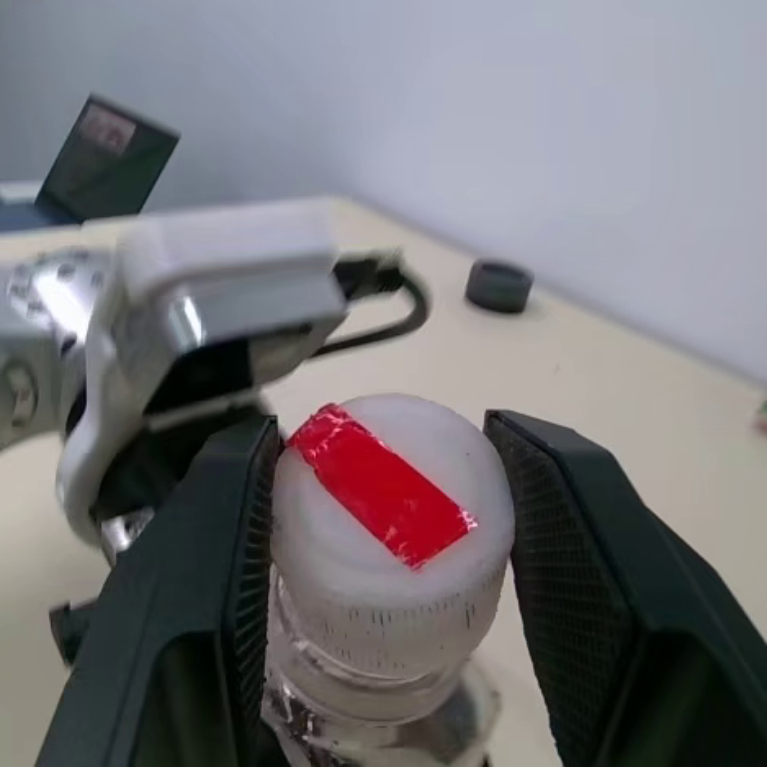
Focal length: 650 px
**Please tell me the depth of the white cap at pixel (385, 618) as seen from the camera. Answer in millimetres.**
79 millimetres

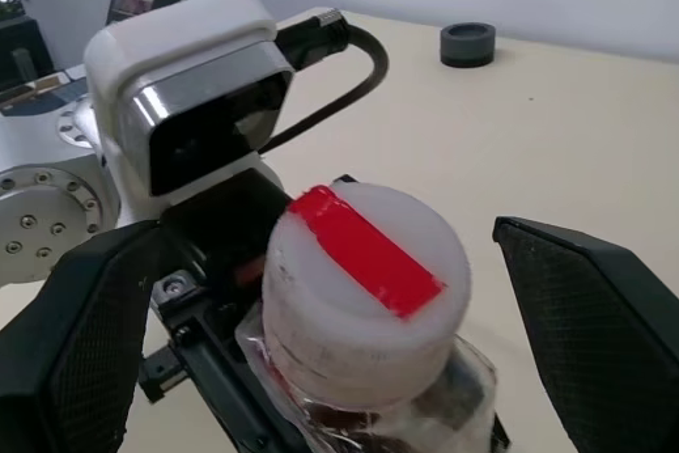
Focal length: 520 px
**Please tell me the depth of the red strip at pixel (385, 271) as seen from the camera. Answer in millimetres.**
107 millimetres

